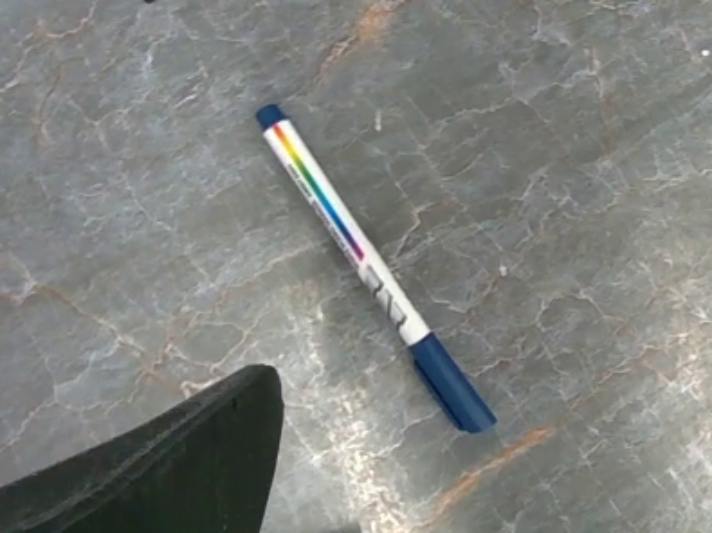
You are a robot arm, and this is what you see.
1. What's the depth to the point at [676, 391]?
~28.8 centimeters.
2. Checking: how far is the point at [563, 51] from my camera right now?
~28.8 centimeters.
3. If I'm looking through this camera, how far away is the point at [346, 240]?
~28.8 centimeters.
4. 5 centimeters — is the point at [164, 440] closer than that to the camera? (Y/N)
N.
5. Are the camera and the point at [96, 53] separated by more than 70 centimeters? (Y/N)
N.
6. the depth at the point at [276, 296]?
~29.9 centimeters.
